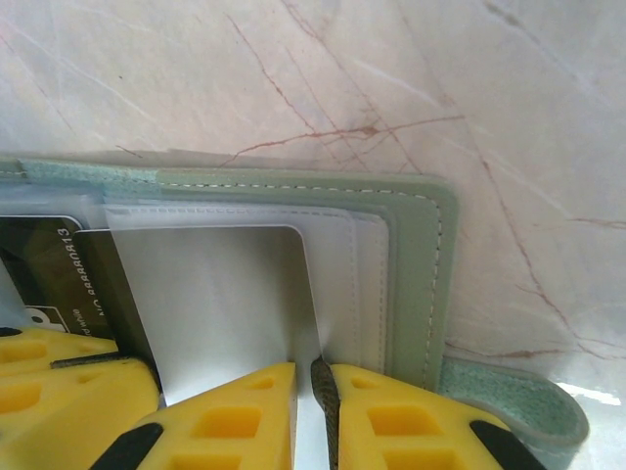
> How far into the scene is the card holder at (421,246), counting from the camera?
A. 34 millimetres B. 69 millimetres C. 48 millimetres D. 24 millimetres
B
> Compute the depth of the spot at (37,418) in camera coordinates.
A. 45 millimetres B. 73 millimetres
B
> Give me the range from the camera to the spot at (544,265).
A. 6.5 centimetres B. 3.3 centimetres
A
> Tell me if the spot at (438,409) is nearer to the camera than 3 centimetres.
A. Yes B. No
B
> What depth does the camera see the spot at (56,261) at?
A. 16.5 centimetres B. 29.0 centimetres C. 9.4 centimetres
C
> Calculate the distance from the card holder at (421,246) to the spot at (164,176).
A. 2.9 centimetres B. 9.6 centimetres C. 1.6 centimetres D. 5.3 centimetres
D
